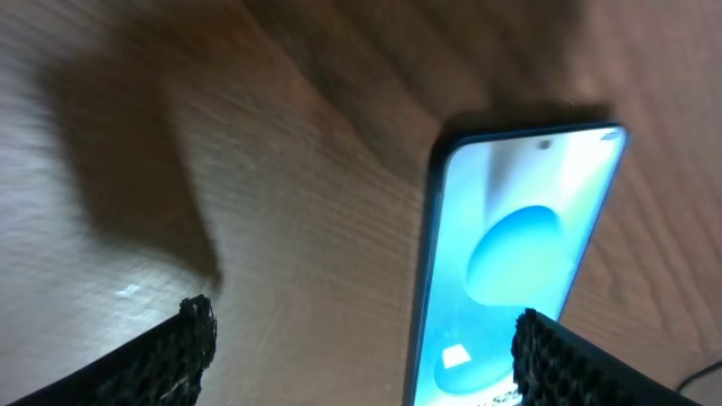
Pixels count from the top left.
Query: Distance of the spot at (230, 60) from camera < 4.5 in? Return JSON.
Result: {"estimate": true}
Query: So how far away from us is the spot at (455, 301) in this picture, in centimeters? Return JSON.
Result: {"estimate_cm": 13.8}
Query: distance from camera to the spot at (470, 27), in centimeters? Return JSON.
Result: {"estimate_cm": 9.9}
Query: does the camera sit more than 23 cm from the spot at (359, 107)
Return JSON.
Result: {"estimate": false}
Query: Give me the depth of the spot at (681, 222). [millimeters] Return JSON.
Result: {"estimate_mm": 191}
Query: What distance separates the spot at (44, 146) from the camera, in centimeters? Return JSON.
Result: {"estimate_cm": 7.6}
